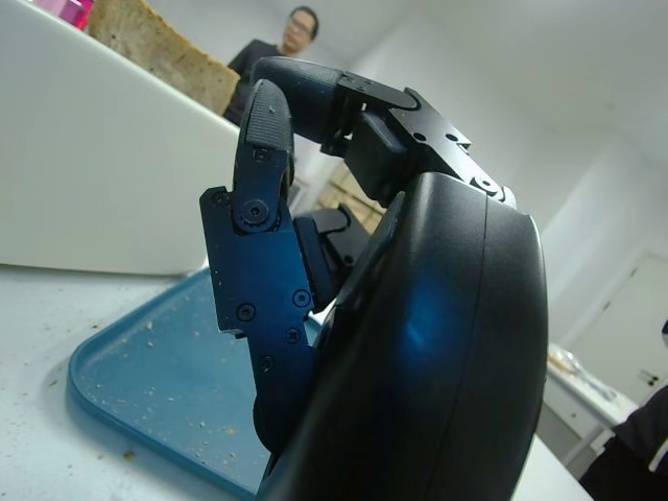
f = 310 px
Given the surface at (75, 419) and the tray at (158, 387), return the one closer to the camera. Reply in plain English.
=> Going with the surface at (75, 419).
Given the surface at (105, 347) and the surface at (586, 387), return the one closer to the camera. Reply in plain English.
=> Going with the surface at (105, 347).
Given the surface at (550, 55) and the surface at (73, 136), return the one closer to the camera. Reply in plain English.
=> Going with the surface at (73, 136).
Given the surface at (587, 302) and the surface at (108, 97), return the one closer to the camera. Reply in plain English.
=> Going with the surface at (108, 97).
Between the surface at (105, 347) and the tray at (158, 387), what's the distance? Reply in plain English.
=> I get 4.3 centimeters.
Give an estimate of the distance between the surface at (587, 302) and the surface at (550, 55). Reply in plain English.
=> I get 233.5 centimeters.
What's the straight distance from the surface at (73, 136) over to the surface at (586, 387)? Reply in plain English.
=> That's roughly 192.2 centimeters.
